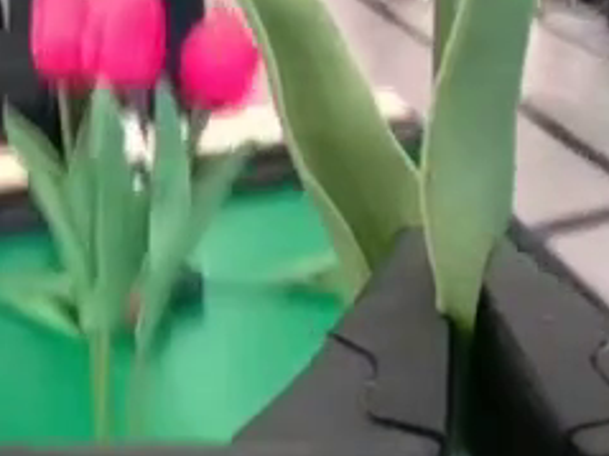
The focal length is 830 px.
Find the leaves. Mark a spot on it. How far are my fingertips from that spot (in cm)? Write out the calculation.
Where the fingertips would meet: pixel (432, 277), depth ≈ 10.9 cm
Leaves: pixel (368, 141), depth ≈ 11.4 cm
Forward = object depth − fingertip depth = 11.4 − 10.9 = 0.5 cm
Right of the fingertips ≈ -0.8 cm
Down from the fingertips ≈ -1.8 cm
Straight-line distance = √(forward² + right² + down²) = √(0.5² + (-0.8)² + (-1.8)²) = 2.0 cm
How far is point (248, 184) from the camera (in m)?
0.856
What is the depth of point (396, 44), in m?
3.487
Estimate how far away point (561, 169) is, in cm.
256.5
